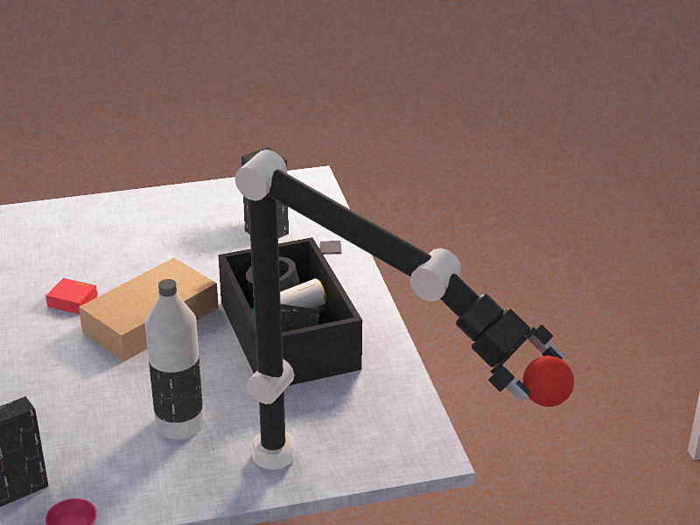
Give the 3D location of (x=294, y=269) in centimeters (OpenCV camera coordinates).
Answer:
(-11.0, 1.3, 255.4)

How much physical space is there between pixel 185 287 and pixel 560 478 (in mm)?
1283

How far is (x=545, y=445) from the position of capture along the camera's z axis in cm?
348.0

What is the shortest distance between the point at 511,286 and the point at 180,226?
1.494 m

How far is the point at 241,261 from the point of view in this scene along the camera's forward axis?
2610mm

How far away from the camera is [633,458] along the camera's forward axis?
3439mm

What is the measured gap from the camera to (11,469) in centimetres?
215.2

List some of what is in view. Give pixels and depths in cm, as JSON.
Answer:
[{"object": "bottle", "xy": [174, 365], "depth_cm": 222.4}, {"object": "tile", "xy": [331, 247], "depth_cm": 283.0}]

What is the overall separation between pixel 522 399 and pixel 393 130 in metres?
3.154

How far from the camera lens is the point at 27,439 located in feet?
7.025

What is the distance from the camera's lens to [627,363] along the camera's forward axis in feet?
12.383

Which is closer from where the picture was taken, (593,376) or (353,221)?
(353,221)

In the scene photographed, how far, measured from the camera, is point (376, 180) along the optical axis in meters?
4.633

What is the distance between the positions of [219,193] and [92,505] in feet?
3.424

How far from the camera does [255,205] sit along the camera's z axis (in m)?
1.969

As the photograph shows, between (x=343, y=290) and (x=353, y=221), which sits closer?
(x=353, y=221)

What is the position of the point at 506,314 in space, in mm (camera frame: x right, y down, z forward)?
(229, 76, 1895)

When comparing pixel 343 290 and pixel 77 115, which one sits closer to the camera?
pixel 343 290
